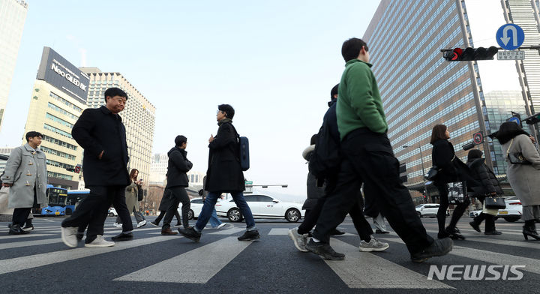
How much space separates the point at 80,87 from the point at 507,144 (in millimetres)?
88111

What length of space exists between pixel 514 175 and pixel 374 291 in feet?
14.7

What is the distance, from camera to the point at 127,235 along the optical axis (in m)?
4.04

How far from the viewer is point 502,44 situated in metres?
7.62

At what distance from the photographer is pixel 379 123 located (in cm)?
235

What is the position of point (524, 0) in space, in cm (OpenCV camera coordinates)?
(4849, -2792, 5450)

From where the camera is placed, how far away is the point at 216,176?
13.4 ft

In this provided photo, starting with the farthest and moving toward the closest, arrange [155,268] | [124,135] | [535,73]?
[535,73], [124,135], [155,268]

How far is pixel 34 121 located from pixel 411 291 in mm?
75317

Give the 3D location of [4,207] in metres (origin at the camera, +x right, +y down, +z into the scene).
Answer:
(-5.56, 1.27, 6.00)

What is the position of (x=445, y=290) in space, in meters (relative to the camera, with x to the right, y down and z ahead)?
(0.89, 0.72, 1.44)

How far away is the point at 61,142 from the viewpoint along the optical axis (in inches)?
2574

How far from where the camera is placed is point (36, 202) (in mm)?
5418

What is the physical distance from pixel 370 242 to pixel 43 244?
146 inches

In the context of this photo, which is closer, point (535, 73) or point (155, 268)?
point (155, 268)

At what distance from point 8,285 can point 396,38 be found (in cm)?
8915

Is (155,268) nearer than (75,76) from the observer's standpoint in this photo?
Yes

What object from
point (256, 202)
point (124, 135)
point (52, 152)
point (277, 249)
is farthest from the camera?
point (52, 152)

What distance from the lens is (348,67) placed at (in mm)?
2607

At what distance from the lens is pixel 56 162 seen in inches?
2470

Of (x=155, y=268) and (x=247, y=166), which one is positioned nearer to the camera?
(x=155, y=268)

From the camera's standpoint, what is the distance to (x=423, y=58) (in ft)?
211

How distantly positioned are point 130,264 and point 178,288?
921 millimetres
